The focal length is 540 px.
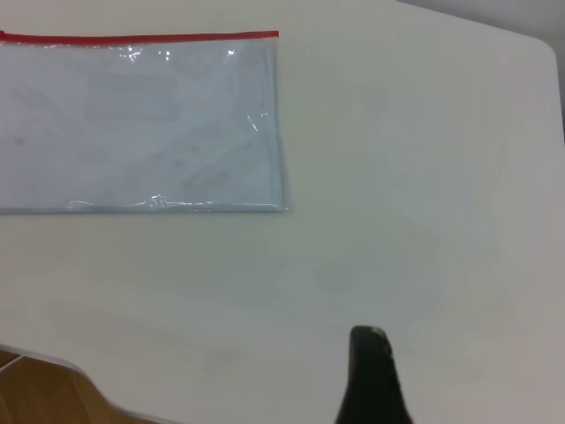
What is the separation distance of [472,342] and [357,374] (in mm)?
428

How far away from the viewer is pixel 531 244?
551mm

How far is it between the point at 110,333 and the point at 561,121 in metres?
0.555

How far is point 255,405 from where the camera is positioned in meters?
0.440

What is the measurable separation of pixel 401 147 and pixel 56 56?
392 millimetres

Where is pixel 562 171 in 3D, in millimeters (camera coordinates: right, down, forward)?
(318, -50, 605)

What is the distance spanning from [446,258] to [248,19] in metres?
0.372

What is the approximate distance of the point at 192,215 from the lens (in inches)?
20.46

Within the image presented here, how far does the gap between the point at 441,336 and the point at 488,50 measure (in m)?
0.396

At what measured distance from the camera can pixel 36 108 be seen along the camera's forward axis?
55.9cm

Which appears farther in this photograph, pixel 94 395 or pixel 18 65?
pixel 18 65

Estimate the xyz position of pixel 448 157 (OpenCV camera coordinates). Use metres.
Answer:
(0.187, -0.065, 0.594)

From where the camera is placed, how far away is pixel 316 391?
0.451 m

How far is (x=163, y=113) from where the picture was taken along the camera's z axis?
1.888ft

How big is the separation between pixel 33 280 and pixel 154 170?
0.495ft

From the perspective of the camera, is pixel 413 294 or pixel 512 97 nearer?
pixel 413 294

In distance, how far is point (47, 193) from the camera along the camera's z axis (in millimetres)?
512

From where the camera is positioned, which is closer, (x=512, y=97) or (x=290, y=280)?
(x=290, y=280)

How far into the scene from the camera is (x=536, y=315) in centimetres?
51.2

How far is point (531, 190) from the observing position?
1.923 feet

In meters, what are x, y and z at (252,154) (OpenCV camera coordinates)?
(-0.027, -0.066, 0.564)
